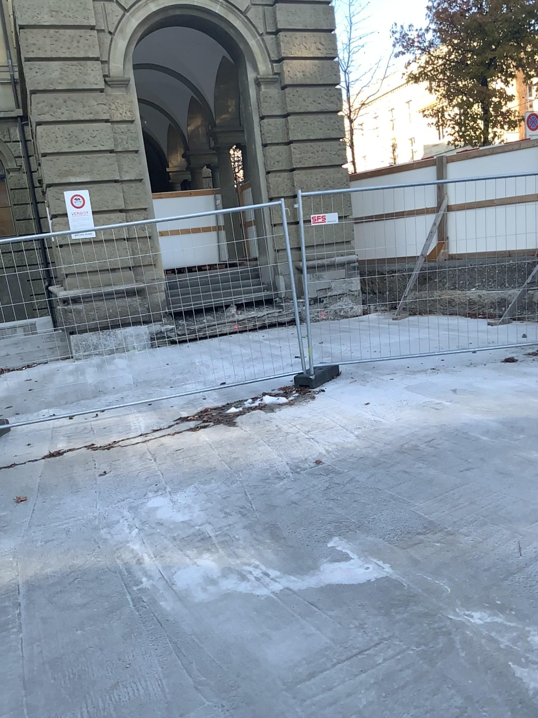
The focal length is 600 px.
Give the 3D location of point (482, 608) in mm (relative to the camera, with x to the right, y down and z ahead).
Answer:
(846, 1016, 2352)

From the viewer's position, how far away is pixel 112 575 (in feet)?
9.92

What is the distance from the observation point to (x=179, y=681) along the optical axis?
2.20m

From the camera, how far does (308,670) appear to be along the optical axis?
7.11 feet

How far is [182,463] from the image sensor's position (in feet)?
14.9

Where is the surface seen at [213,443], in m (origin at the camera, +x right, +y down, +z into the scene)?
(-0.45, 0.76, 4.93)

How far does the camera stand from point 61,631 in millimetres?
2621

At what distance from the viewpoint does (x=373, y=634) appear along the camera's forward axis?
7.57 feet

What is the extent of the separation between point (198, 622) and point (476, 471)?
6.37 feet

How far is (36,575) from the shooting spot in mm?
3150

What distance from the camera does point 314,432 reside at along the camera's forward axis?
4.77 metres

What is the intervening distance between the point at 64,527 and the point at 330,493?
1.66 metres

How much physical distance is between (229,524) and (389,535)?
0.93 metres

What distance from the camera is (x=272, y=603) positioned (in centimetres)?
260

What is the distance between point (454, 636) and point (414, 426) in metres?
2.40

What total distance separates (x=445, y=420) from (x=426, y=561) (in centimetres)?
197

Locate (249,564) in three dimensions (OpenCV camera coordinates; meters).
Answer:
(-0.09, 1.05, 2.95)
